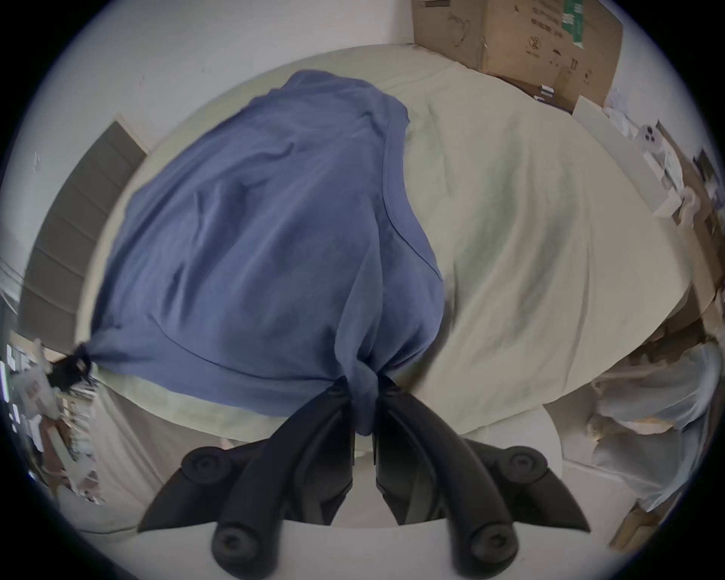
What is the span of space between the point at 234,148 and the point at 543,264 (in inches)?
12.80

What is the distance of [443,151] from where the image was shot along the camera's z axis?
0.162 m

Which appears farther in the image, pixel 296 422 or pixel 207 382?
pixel 207 382

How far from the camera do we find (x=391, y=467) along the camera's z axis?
0.070m

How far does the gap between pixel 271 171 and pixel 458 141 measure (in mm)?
186

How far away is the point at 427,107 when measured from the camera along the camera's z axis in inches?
7.66

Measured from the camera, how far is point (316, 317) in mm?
136

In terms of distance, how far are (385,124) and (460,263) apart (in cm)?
16.2

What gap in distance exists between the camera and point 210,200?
0.564 ft

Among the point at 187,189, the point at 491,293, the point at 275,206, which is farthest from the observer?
the point at 187,189

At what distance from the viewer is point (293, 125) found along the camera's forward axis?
0.184m

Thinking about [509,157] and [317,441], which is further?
[509,157]

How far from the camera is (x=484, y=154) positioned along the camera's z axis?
15.6 cm

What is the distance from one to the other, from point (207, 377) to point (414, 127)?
30.4 cm

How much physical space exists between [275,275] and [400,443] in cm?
13.0

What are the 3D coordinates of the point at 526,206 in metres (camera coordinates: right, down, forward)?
(0.131, -0.067, 0.130)

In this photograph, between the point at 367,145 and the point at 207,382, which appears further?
the point at 367,145

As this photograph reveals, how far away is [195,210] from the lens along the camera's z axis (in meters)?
0.173

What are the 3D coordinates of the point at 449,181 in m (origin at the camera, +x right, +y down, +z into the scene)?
(0.069, -0.087, 0.148)

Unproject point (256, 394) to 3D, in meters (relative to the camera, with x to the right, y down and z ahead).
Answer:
(-0.074, 0.073, 0.127)

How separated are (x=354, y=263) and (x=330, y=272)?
1.7cm

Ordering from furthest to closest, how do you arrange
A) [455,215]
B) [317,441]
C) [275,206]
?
[275,206] > [455,215] > [317,441]

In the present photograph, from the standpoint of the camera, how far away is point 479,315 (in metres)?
0.114
